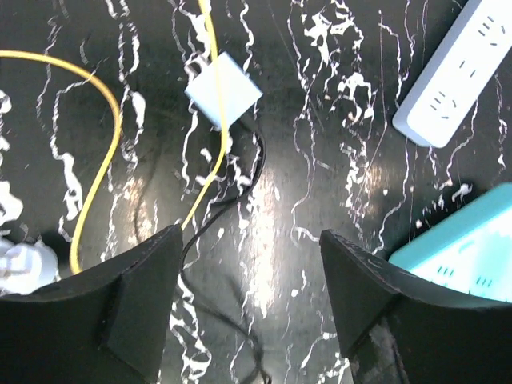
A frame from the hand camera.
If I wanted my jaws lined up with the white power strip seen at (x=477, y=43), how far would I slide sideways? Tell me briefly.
17.9 centimeters to the right, approximately.
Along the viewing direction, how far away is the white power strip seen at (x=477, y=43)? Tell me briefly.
About 25.1 centimeters.
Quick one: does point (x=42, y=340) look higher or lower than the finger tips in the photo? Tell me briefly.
Point (x=42, y=340) is lower in the photo.
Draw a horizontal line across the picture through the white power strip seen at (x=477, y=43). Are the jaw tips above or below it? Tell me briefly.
The jaw tips appear below the white power strip seen at (x=477, y=43) in the picture.
